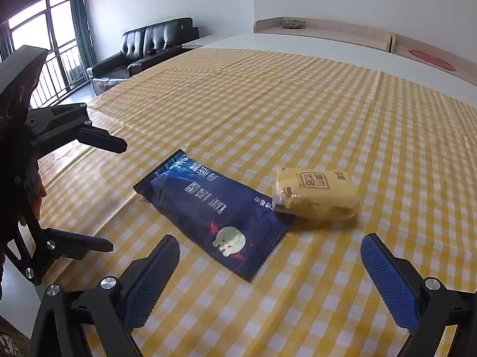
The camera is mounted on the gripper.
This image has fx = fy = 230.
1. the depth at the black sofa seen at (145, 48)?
88.0 inches.
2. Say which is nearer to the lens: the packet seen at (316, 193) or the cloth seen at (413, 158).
The packet.
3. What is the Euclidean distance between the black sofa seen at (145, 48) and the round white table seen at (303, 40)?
95.9 inches.
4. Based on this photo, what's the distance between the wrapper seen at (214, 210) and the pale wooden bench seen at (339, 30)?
61.1 inches.
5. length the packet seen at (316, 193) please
3.1 inches.
